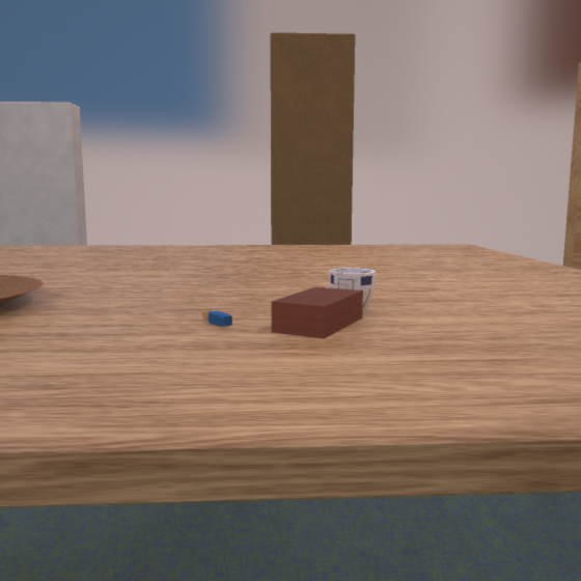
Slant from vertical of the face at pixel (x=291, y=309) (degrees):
1
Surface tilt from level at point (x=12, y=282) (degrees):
23
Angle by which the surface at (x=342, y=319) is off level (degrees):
90
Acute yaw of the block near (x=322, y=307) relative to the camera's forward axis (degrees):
27
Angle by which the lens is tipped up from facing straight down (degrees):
81
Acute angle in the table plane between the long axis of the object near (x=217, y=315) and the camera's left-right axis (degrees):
49
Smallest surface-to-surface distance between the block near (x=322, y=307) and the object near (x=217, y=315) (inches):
1.6
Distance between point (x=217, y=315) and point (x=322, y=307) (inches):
4.0
